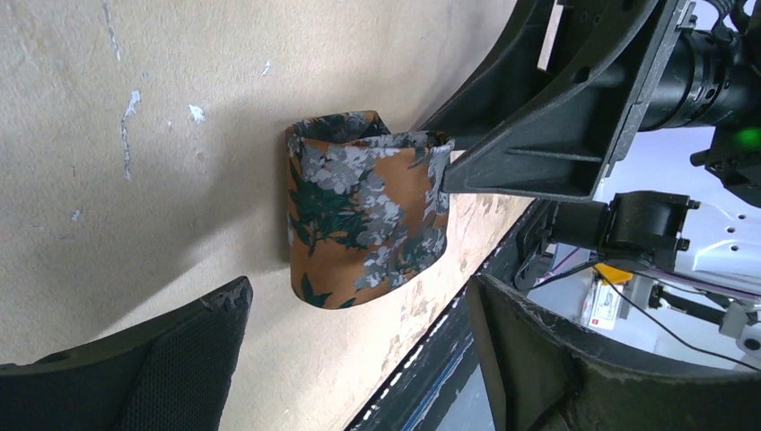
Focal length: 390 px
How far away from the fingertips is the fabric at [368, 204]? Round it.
About 0.03 meters
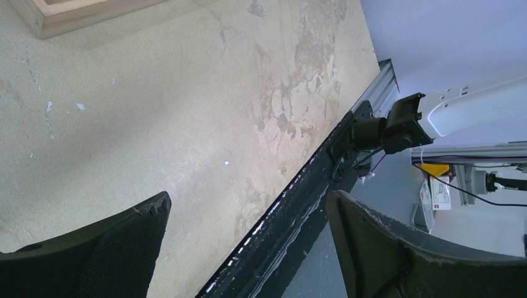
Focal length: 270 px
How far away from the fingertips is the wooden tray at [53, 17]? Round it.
About 0.19 meters
